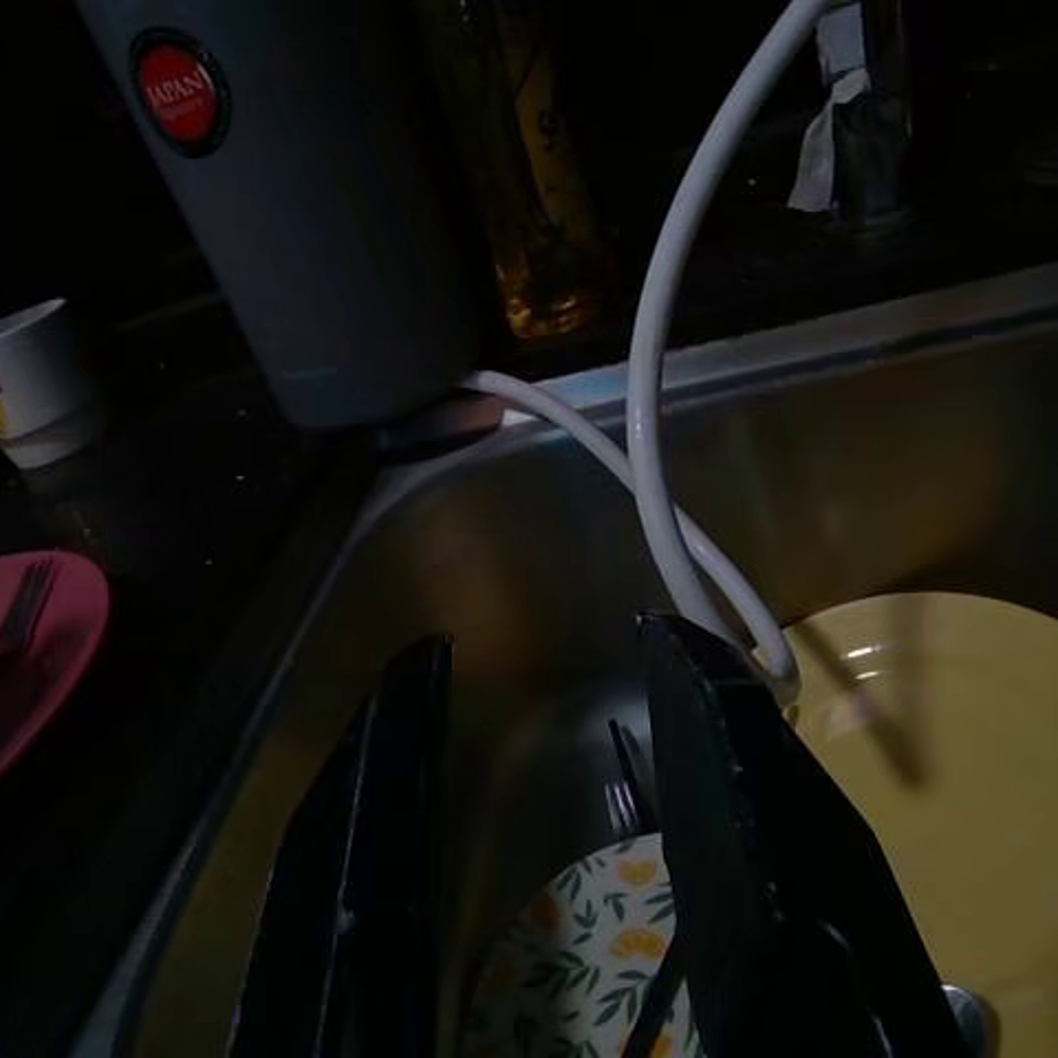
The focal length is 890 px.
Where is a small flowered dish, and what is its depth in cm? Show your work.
Position in the image: (576, 979)
Edges: (513, 926), (647, 984)
Size in pixels = sqrt((647 - 513)^2 + (984 - 926)^2) = 146 px
Real size: about 6.3 cm
Depth = focal length * real size / size in pixels = 890 * 6.3 / 146 = 38.4 cm
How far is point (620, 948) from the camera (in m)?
0.369
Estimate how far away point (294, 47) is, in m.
0.340
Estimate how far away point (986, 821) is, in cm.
34.4
